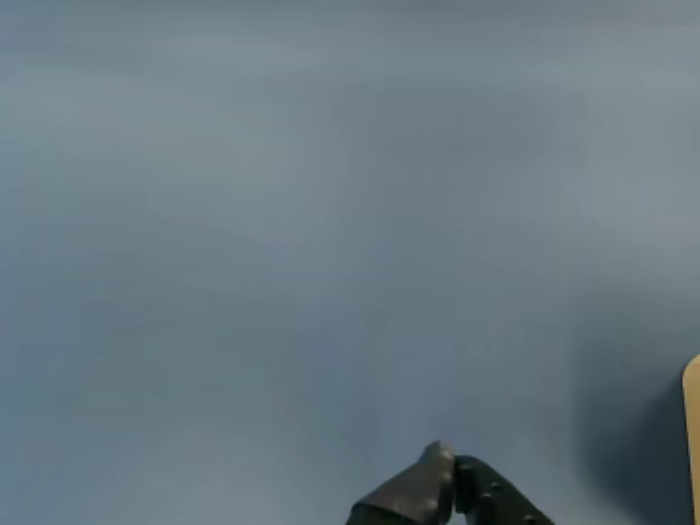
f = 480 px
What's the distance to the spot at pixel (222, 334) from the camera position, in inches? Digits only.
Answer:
7
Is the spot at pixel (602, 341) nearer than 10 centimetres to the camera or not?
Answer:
Nope
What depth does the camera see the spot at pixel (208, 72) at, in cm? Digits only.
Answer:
22
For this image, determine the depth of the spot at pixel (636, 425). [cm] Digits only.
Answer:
17
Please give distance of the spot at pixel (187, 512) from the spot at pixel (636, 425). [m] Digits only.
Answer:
0.17
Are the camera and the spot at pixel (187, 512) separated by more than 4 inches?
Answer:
Yep
